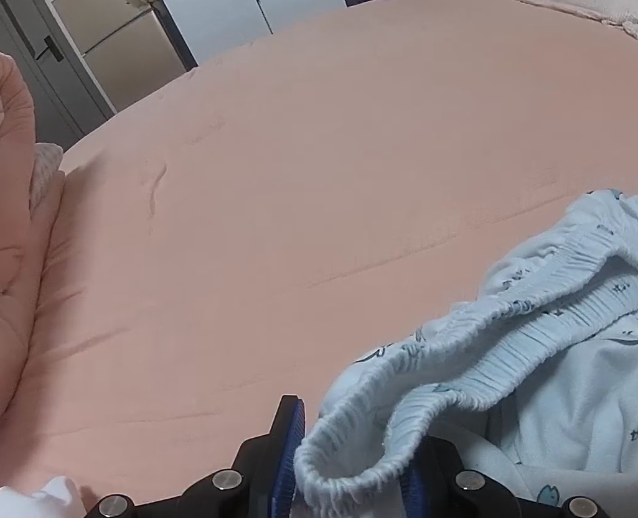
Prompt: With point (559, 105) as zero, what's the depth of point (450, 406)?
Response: -19.7 centimeters

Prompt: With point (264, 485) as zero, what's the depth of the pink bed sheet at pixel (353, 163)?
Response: 25.2 centimeters

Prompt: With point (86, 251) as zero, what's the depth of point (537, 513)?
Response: -36.2 centimeters

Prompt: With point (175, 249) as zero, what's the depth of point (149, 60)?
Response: 124.5 centimeters

